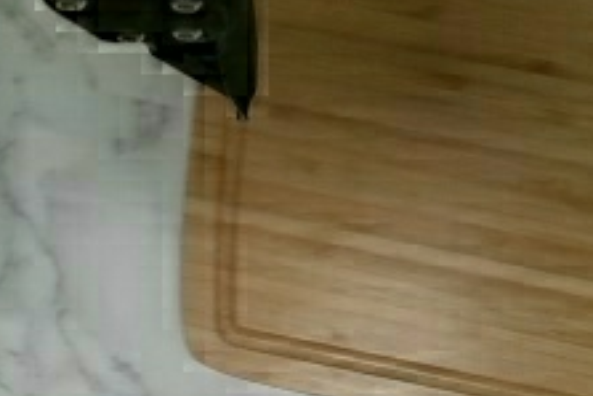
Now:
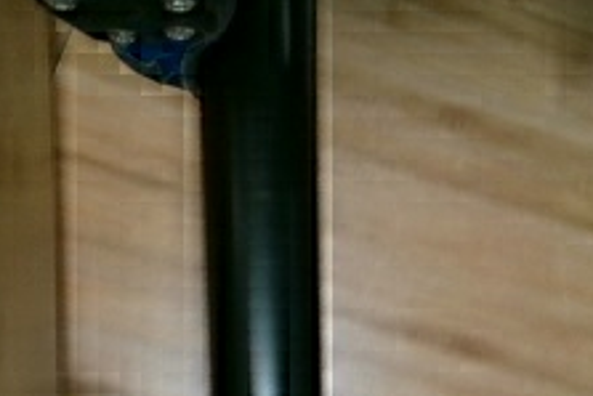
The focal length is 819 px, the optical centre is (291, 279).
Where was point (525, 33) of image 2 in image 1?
out of view
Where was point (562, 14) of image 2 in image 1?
out of view
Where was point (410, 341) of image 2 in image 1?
[508, 68]
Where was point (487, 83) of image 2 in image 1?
out of view
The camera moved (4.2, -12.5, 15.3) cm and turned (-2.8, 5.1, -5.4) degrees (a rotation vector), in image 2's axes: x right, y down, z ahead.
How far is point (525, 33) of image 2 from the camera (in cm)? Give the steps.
Match in image 1: out of view, so can't triangulate
Depth by eye ≈ 23.0 cm
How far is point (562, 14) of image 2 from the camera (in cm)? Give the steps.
Match in image 1: out of view, so can't triangulate
Depth by eye ≈ 23.0 cm
